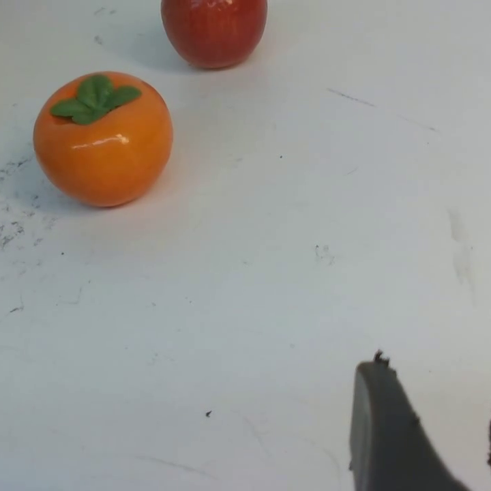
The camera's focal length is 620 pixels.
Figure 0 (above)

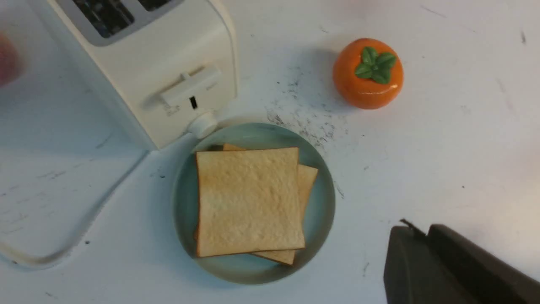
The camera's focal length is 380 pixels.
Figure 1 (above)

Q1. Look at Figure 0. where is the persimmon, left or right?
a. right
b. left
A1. b

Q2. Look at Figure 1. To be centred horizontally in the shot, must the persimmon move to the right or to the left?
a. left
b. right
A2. a

